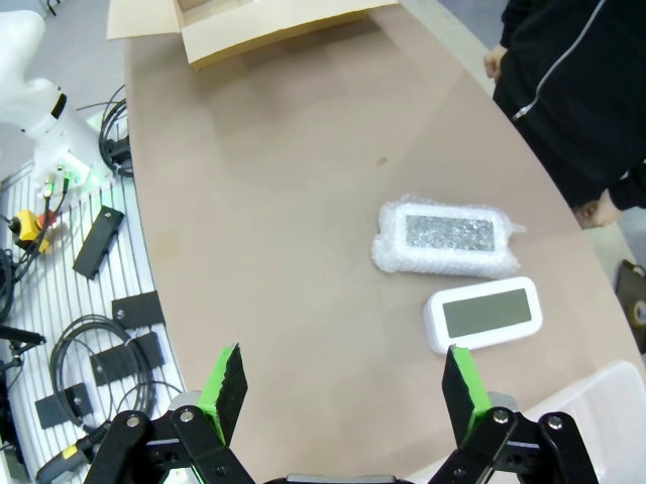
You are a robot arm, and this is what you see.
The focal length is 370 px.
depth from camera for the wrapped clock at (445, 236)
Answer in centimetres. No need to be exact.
Maybe 41 cm.
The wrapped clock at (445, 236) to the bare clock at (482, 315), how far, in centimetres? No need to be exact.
Straight line: 10 cm.
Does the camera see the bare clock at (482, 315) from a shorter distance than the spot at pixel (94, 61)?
Yep
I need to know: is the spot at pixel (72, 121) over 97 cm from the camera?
Nope
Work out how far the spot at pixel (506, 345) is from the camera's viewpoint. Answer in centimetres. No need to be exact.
Estimated at 41 cm.
